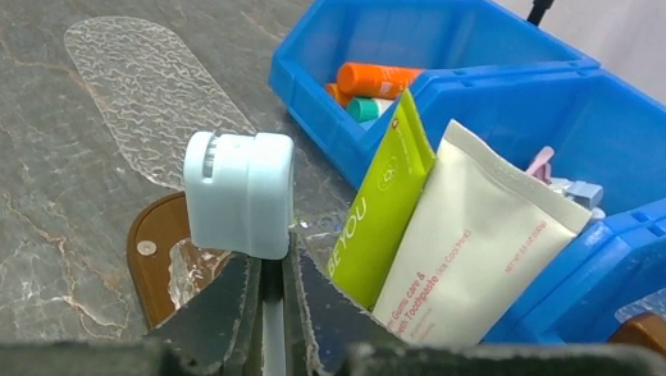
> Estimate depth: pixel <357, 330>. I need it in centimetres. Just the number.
8.2
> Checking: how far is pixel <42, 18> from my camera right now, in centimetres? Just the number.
54.3
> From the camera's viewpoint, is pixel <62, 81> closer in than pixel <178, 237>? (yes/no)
No
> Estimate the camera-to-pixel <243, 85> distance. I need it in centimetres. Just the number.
54.5
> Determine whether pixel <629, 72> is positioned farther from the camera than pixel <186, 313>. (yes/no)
Yes
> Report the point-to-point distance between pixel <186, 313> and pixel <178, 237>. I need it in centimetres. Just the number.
25.4
